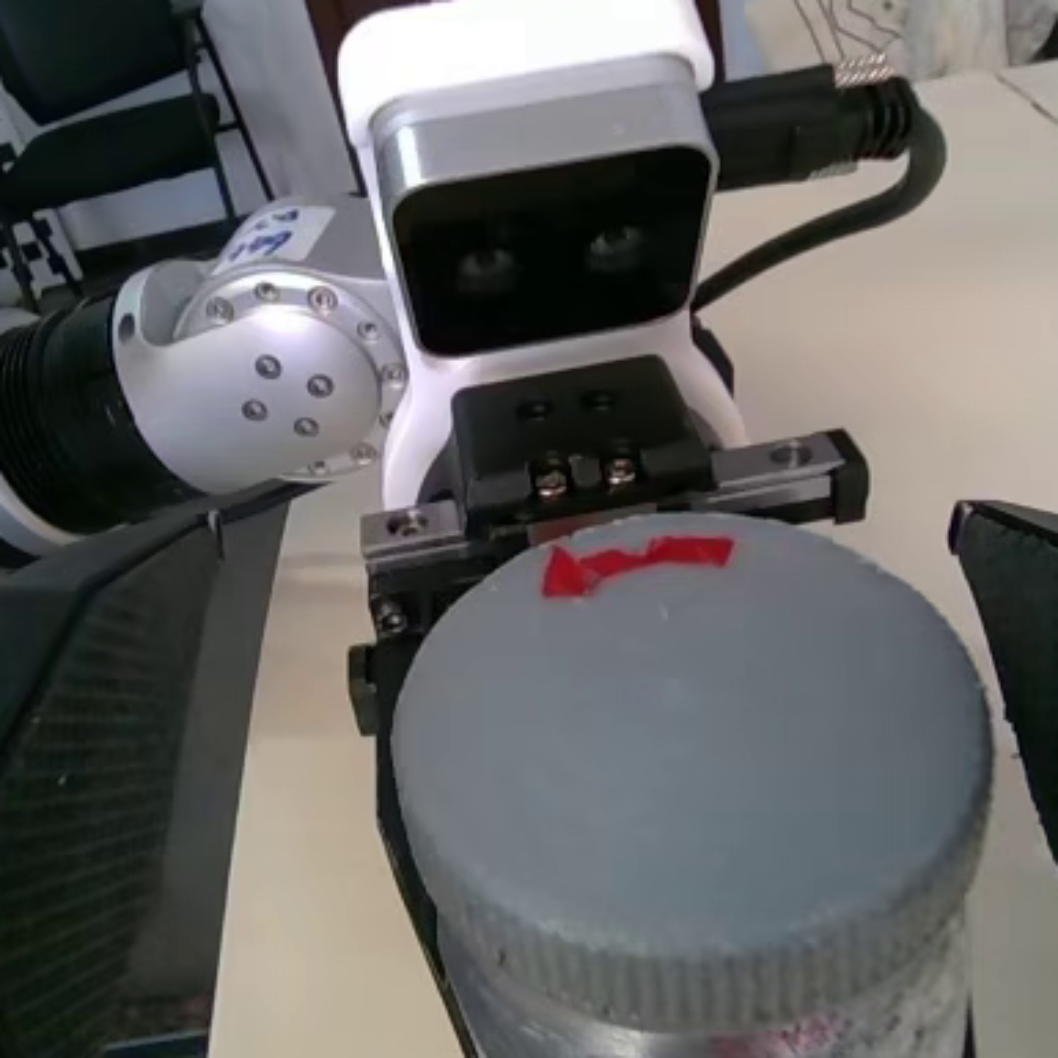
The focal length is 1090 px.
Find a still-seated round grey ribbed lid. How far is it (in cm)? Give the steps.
Position in the image: (693, 787)
Edges: (397, 772), (987, 772)
Size in pixels = 987 − 397 = 590 px
Physical size ≈ 4.4 cm
Distance = focal length × physical size / size in pixels = 1090 × 4.4 / 590 = 8.1 cm
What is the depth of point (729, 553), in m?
0.096
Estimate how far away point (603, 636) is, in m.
0.090
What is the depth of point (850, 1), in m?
1.287
